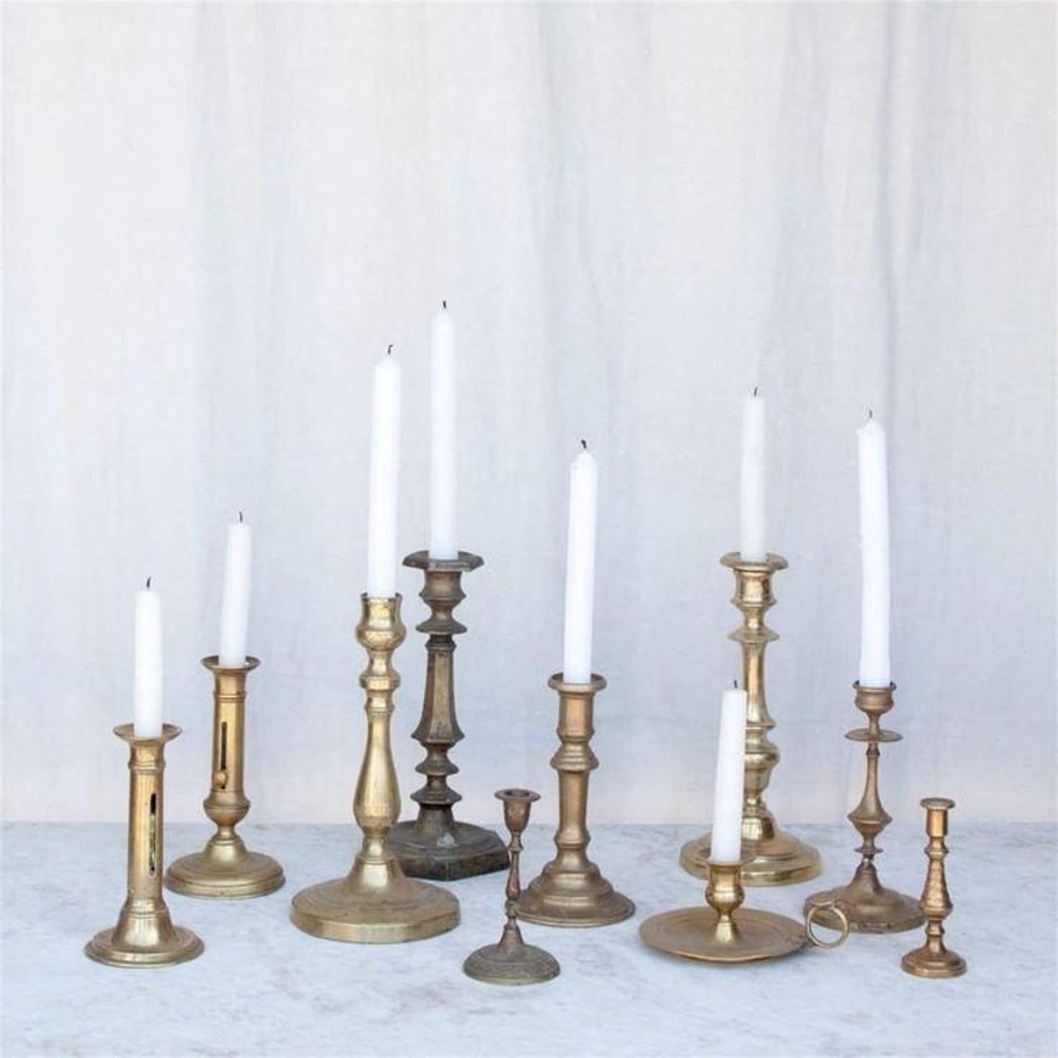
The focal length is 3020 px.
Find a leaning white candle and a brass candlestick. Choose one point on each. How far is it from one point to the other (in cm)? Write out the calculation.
Leaning white candle: pixel (442, 437), depth: about 232.5 cm
Brass candlestick: pixel (377, 811), depth: about 222.9 cm
Gap in the image plane: about 28.2 cm
Depth gap = 232.5 - 222.9 = 9.6 cm
Total distance = sqrt(gap in the image plane^2 + depth gap^2) = sqrt(28.2^2 + 9.6^2) = 29.8 cm
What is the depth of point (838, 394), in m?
2.616
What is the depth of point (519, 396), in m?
2.600
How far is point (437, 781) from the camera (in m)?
2.380
